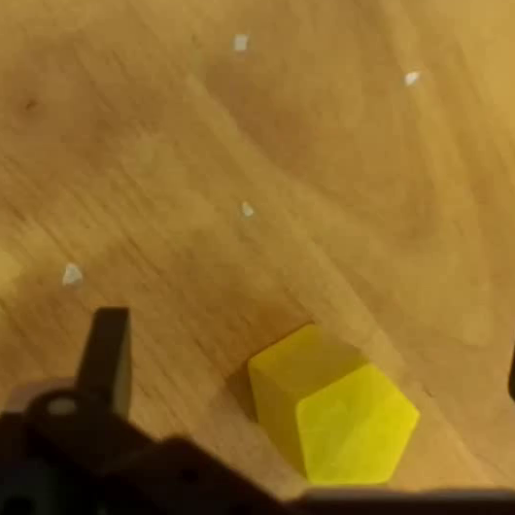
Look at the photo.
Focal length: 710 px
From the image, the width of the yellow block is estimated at 1.5 inches.
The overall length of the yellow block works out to 2.1 inches.
